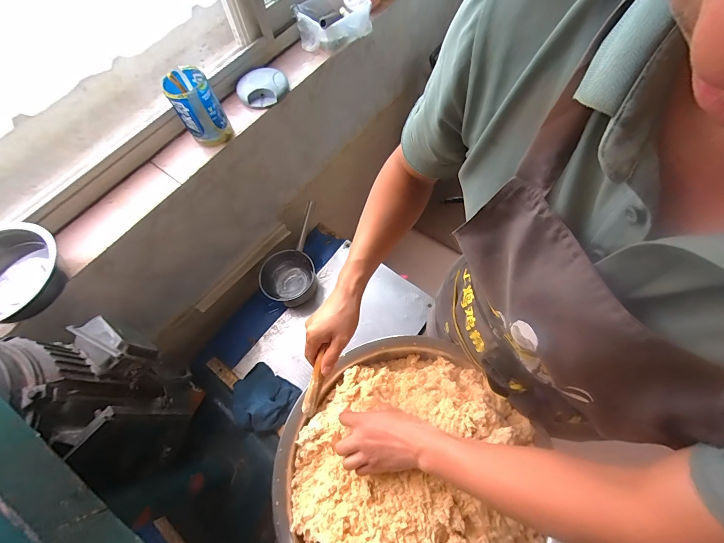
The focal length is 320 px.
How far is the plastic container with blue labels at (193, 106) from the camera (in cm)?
68.5
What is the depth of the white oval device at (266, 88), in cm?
77.3
